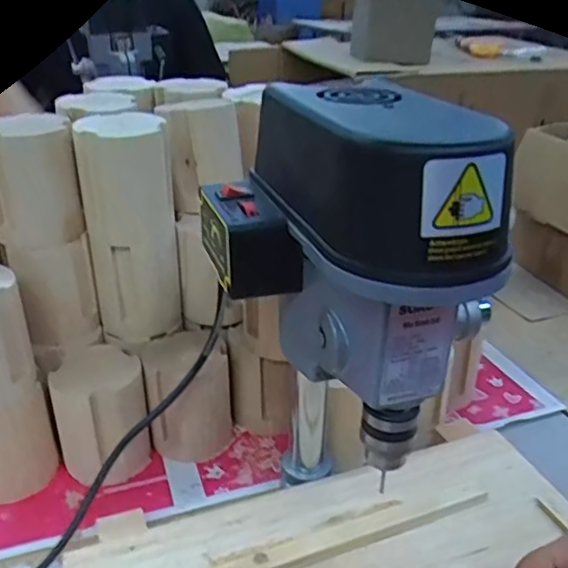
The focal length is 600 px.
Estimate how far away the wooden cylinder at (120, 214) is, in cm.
55.8
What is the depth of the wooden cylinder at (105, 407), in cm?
54.2
